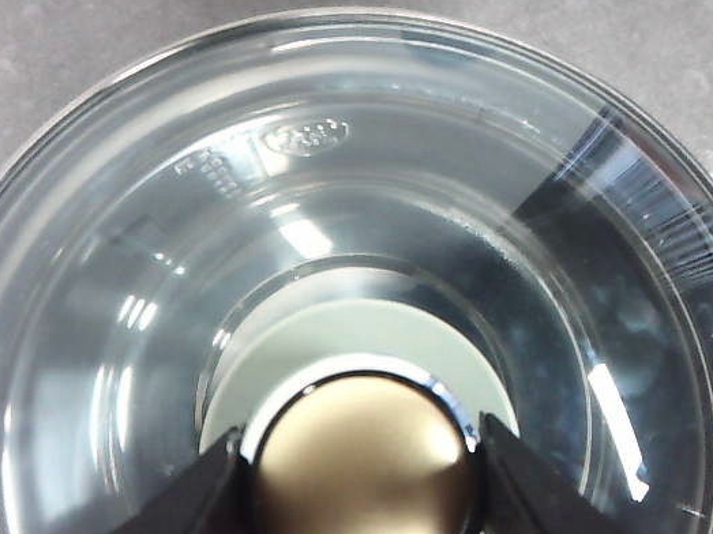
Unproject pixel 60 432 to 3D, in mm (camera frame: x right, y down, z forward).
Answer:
(-91, 51, 192)

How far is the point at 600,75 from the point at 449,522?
285mm

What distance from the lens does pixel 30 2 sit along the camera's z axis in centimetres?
32.9

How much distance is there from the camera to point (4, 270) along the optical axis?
0.176 meters

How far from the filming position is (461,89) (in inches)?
7.24

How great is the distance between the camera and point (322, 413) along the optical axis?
104 mm

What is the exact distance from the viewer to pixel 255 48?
17.7 centimetres

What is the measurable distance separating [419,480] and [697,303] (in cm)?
12.0

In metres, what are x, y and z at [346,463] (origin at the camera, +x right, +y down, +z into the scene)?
(-0.002, 0.033, 0.102)

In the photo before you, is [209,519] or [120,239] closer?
[209,519]

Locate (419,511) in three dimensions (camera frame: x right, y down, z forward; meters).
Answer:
(0.010, 0.040, 0.101)

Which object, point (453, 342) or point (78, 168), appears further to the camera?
point (78, 168)

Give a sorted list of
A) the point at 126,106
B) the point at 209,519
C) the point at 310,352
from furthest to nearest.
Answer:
the point at 126,106 → the point at 310,352 → the point at 209,519

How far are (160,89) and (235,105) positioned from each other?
0.020 m

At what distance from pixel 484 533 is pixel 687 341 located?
111 mm

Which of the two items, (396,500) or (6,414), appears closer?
(396,500)

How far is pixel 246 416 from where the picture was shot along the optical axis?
127mm

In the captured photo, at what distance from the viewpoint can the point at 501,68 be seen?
0.588ft

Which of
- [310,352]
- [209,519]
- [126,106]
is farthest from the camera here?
[126,106]

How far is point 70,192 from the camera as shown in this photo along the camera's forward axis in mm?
178

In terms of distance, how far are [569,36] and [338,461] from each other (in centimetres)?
29.3

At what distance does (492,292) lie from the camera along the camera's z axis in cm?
23.9

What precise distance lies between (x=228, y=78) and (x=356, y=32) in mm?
39
